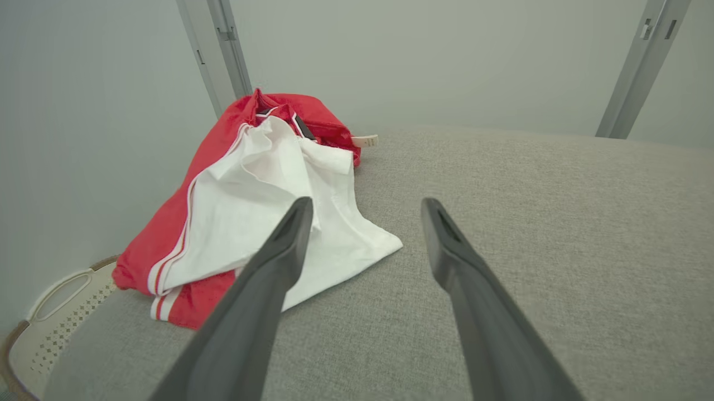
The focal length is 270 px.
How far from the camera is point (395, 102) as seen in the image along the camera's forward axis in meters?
0.745

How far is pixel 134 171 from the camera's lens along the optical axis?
584 mm

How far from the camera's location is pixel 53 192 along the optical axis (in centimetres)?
44.9

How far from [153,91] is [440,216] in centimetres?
73.9

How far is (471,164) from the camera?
326 millimetres

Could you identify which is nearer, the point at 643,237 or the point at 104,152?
the point at 643,237

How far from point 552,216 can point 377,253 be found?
164 millimetres

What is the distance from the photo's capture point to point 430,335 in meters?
0.175

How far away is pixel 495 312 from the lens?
62 mm

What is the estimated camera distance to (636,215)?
234mm

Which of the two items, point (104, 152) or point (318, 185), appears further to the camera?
point (104, 152)

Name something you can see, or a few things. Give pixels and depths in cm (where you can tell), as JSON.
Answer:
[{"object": "pale perforated basket", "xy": [49, 322]}, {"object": "garment", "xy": [250, 206], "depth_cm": 20.1}]

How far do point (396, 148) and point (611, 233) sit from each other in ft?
0.801

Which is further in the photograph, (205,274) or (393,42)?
(393,42)

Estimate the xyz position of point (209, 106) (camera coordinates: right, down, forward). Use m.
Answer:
(-0.413, -0.238, 0.758)

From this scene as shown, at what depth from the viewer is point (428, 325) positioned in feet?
0.589

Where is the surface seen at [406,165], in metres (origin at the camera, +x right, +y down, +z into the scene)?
(0.062, -0.032, 0.337)

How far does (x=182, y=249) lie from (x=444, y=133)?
0.369m
